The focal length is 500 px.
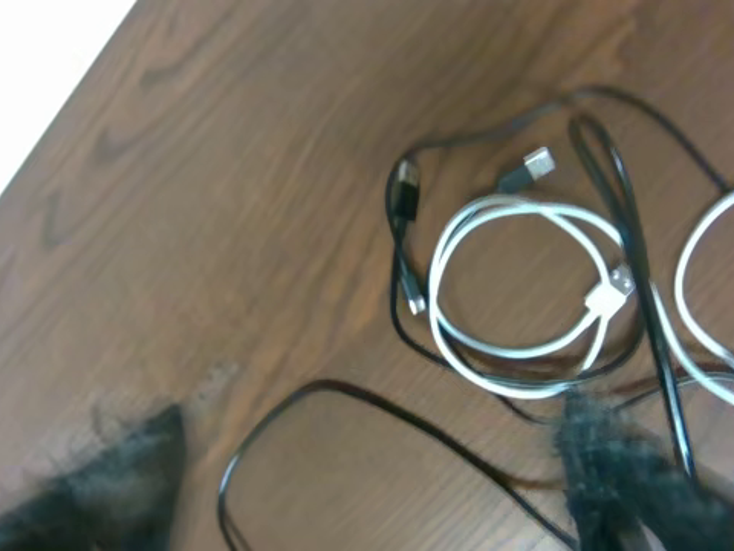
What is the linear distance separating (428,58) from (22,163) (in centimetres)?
38.6

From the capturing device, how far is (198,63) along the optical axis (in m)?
0.377

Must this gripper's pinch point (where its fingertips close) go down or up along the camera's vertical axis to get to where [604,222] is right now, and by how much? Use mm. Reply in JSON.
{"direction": "up", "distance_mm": 61}

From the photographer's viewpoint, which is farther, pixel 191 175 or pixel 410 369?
pixel 191 175

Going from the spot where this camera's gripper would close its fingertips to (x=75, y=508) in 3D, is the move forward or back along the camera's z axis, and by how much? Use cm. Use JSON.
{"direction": "back", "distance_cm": 3.3}

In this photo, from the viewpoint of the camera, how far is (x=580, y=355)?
0.809 feet

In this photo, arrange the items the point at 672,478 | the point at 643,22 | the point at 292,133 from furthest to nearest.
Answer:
the point at 292,133
the point at 643,22
the point at 672,478

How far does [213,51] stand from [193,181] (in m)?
0.101

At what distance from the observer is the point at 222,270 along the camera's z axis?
347 millimetres

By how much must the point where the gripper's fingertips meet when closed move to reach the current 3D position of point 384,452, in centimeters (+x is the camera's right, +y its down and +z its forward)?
(1.1, 6.6, 18.9)

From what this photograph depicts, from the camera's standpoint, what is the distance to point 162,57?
0.393 metres

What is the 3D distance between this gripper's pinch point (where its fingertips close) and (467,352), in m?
0.184

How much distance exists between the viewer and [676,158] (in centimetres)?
23.7

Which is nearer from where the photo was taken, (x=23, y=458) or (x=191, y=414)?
(x=191, y=414)

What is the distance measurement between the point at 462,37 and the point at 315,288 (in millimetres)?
174

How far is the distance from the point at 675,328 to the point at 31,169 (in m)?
0.514

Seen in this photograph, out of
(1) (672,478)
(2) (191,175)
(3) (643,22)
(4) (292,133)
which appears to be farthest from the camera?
(2) (191,175)

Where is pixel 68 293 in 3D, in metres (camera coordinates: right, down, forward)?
(-0.250, 0.015, 0.410)

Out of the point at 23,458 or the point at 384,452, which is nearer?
the point at 384,452

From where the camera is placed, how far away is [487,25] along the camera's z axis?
11.18 inches

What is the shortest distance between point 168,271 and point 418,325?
0.198 meters

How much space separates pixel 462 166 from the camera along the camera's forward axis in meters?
0.282

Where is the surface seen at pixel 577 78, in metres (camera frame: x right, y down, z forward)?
(0.110, -0.103, 0.260)

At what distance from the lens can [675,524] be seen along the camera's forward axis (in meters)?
0.063

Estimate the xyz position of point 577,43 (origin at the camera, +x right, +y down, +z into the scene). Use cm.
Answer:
(11.1, -12.3, 26.2)

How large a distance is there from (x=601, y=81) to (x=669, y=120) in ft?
0.125

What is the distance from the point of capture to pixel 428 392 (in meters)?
0.276
